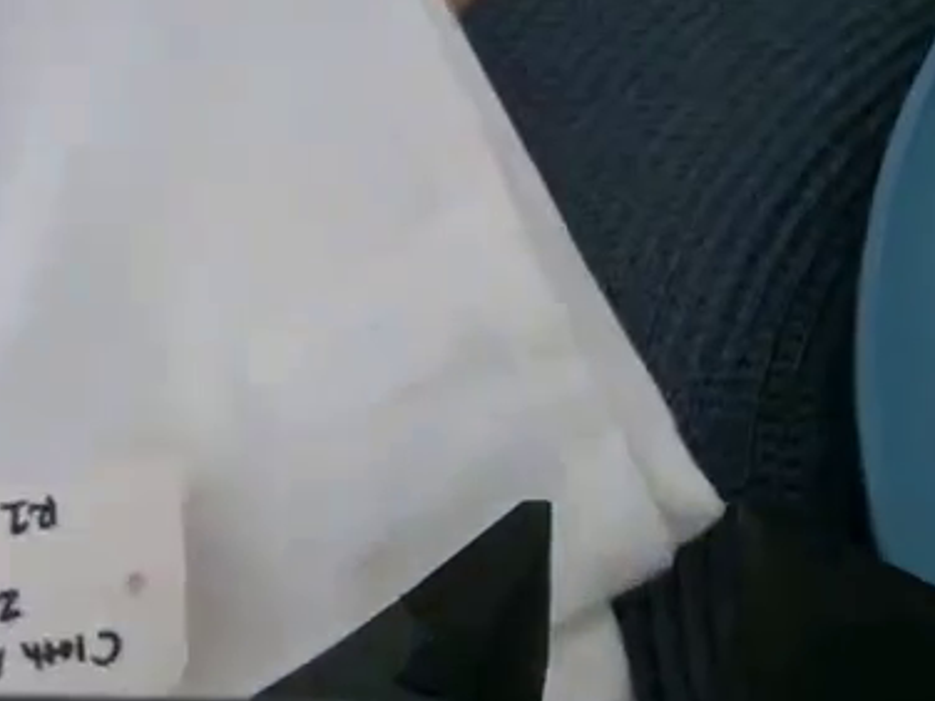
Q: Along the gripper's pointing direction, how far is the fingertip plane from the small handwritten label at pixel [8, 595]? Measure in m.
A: 0.007 m.
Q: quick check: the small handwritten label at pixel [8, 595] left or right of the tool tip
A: Left.
